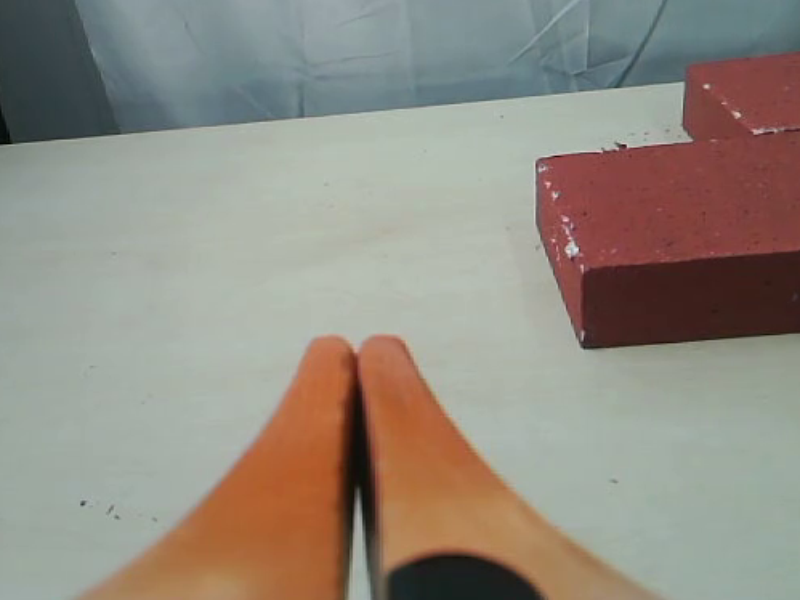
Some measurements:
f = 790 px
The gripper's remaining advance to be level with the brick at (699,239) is 250 millimetres.
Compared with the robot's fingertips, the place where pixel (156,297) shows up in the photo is higher.
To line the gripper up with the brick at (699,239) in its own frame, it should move 169 millimetres to the right and 86 millimetres down.
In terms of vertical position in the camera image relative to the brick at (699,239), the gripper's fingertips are further down.
